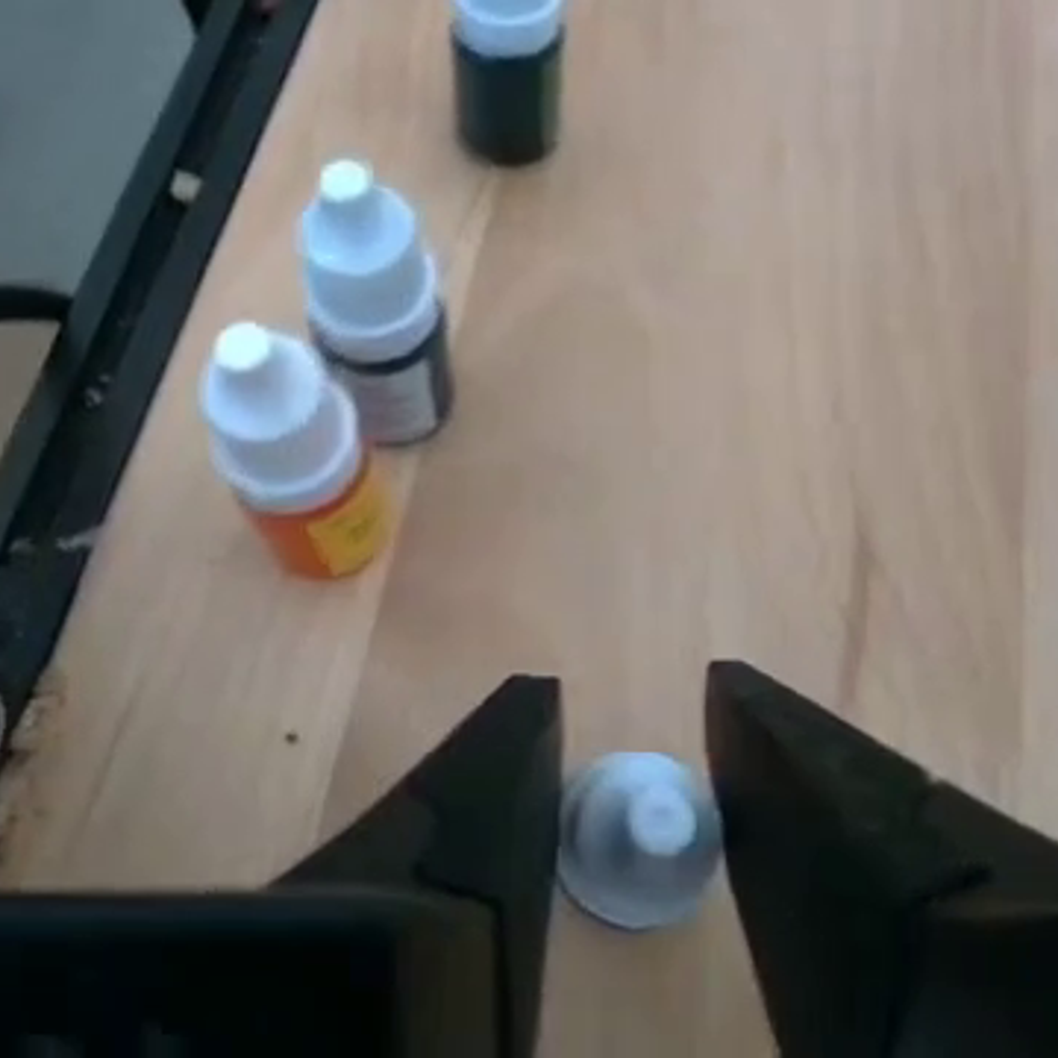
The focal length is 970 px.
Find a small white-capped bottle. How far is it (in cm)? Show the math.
Position in the image: (371, 277)
Edges: (310, 313), (435, 291)
Span in the image = √((435 - 310)² + (313 - 291)²) = 127 px
Real span ≈ 1.6 cm
Depth = focal length · real span / span in the image = 970 · 1.6 / 127 = 12.2 cm
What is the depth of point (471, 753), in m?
0.08
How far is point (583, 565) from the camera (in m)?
0.14
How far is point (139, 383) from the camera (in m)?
0.15
